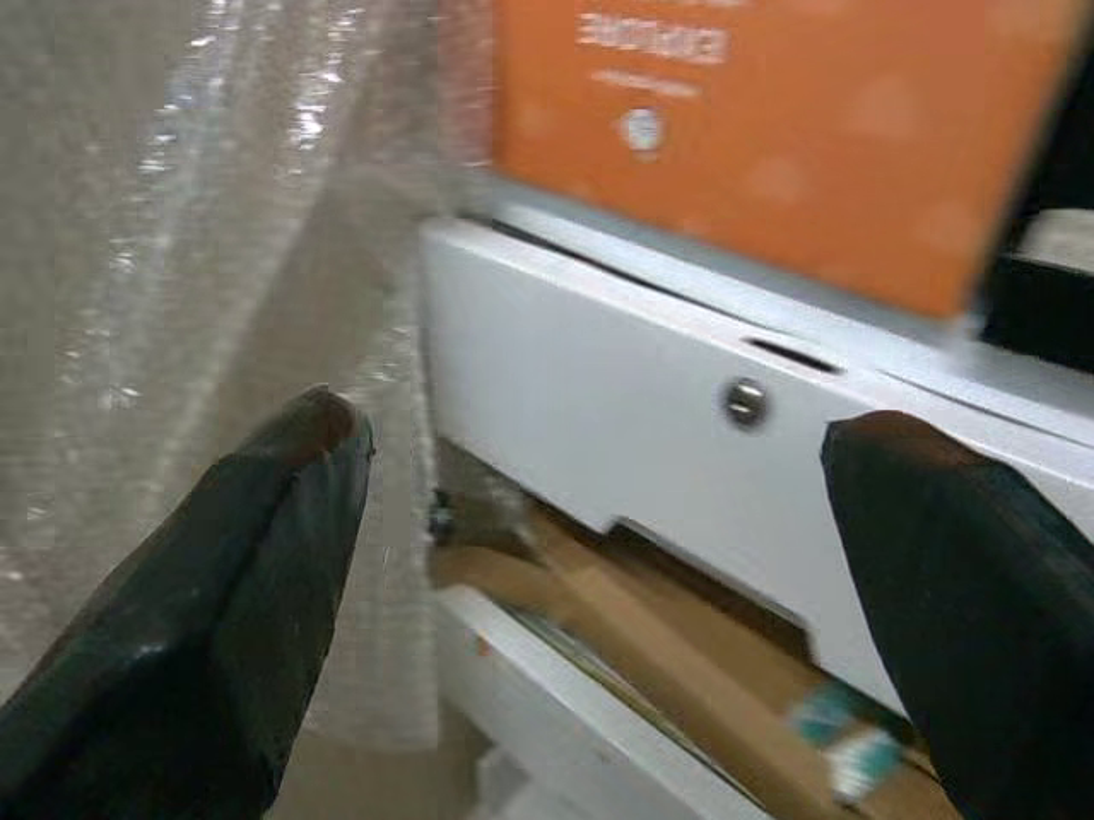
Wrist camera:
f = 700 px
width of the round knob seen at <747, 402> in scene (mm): 20
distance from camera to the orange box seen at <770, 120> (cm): 24.6
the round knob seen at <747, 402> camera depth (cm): 28.3
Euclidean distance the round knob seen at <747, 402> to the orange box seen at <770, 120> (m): 0.107
